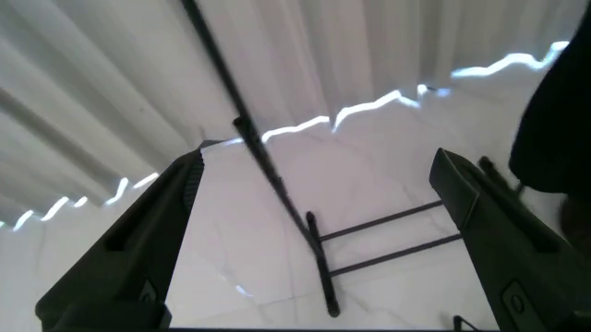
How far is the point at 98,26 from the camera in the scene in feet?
3.359

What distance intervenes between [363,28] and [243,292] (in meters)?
1.125

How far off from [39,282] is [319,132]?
1.501m

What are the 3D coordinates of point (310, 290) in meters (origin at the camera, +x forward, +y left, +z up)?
(1.072, -0.061, -0.438)

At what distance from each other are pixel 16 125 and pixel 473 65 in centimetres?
201.7

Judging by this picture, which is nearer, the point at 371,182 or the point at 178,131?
the point at 371,182

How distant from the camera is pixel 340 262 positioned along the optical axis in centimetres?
110.4

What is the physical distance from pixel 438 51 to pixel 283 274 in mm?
1139

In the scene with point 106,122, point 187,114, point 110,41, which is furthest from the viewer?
point 187,114

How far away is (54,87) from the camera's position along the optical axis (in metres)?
1.104

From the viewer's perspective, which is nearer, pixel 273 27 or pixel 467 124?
pixel 273 27

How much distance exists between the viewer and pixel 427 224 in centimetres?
110.1

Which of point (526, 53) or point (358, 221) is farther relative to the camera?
point (526, 53)

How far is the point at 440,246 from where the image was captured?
1.045 metres

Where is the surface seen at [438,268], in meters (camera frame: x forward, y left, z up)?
(1.005, -0.483, -0.338)

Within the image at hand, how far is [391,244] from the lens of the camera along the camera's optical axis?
1.094 metres

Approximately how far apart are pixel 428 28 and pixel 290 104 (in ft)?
2.214

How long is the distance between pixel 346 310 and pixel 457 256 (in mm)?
413

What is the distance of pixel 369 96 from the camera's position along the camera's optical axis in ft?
4.978

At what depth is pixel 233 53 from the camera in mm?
1188

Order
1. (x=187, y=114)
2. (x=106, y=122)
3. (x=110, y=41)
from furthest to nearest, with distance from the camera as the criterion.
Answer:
(x=187, y=114) > (x=106, y=122) > (x=110, y=41)

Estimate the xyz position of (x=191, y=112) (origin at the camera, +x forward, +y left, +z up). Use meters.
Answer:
(1.428, 0.483, 0.265)

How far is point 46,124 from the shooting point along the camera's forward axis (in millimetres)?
1267
